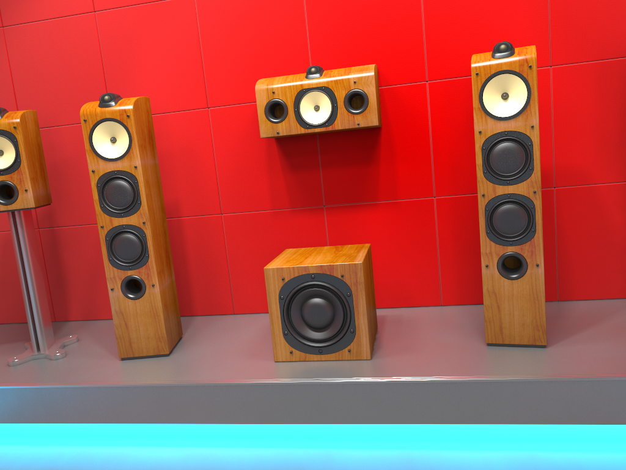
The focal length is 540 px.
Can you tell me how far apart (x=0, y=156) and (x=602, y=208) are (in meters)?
2.49

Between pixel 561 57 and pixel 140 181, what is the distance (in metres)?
1.76

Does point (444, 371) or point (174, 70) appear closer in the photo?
point (444, 371)

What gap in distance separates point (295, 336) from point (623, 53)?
5.63 ft

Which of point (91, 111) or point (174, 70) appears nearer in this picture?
point (91, 111)

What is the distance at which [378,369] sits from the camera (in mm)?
1856

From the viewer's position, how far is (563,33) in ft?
7.22

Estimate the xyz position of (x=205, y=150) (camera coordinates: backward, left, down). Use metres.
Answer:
(-2.56, 0.51, -0.40)

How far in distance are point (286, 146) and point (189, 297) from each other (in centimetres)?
90

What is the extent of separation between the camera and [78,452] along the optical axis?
1998 mm

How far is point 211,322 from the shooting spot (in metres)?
2.58

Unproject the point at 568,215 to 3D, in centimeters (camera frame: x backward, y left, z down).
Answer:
(-231, -109, -8)

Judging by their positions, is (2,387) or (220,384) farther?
(2,387)

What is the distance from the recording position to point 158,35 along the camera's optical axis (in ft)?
8.24

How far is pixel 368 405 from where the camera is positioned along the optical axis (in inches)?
70.2

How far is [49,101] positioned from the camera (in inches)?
105

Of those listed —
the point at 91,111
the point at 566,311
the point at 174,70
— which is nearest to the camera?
the point at 91,111

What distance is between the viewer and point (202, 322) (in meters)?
2.61

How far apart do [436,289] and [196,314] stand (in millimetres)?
1181

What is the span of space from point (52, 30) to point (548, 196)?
2.41 m

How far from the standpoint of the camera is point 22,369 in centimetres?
220

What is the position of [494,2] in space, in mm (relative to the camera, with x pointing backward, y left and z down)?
(-2226, -747, -955)

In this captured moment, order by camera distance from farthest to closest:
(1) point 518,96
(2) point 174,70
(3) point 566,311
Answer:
(2) point 174,70, (3) point 566,311, (1) point 518,96
